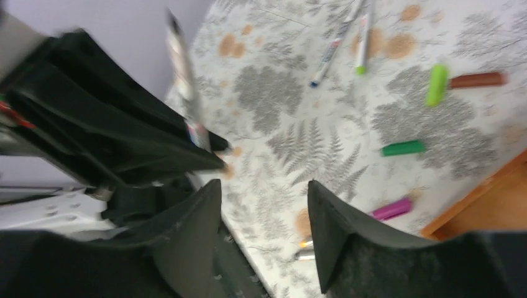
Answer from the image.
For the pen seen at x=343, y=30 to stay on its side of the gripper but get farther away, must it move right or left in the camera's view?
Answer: right
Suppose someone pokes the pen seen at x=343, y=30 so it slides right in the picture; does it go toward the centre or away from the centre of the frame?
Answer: away from the centre
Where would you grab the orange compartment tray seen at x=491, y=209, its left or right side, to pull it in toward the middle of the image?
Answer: left
